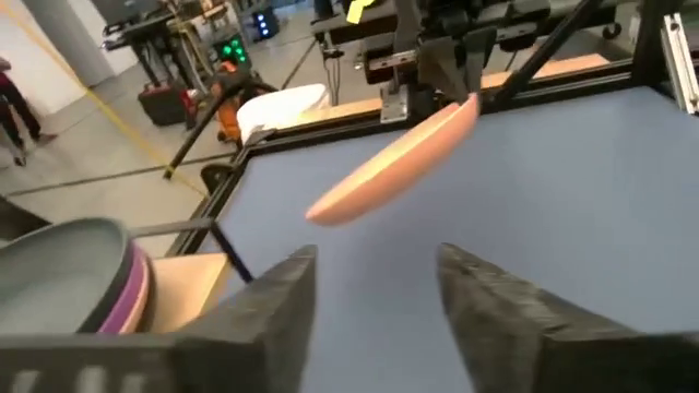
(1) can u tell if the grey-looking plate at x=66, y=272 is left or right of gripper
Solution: left
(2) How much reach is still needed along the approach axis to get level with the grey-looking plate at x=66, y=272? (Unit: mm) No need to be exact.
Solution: 119
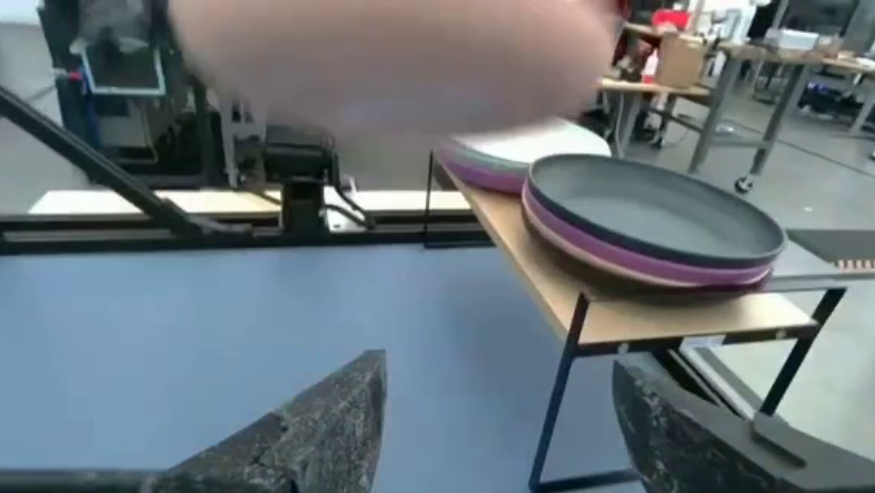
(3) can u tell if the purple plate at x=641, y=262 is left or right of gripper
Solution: right
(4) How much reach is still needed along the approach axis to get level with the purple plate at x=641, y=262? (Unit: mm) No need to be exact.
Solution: 201
